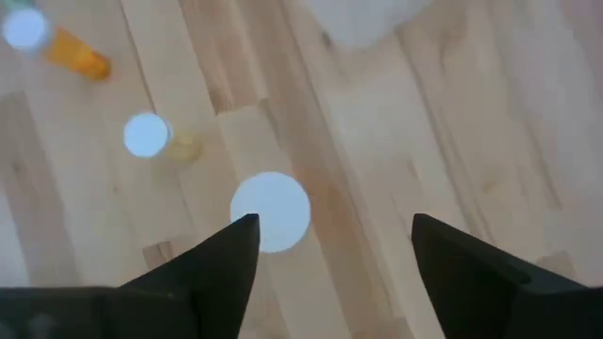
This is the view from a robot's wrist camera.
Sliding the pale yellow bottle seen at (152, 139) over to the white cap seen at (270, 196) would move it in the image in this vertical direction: down.
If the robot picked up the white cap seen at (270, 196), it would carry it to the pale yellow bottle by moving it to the left in the frame.
